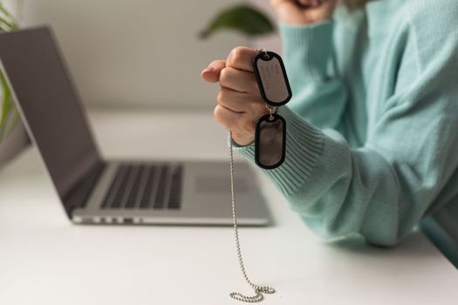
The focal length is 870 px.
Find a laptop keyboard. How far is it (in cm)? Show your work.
Location: (145, 187)
Edge pixels: (105, 194), (181, 182)
Size in the image = √((181 - 105)² + (194 - 182)²) = 77 px
Physical size ≈ 10.1 cm
Depth = focal length · physical size / size in the image = 870 · 10.1 / 77 = 114.1 cm
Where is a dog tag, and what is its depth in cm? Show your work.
Location: (271, 78)
Edge pixels: (263, 50), (280, 105)
Size in the image = √((280 - 263)² + (105 - 50)²) = 58 px
Physical size ≈ 5.5 cm
Depth = focal length · physical size / size in the image = 870 · 5.5 / 58 = 82.5 cm
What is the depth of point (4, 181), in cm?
120.1
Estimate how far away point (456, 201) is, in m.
1.017
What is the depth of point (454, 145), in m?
0.957
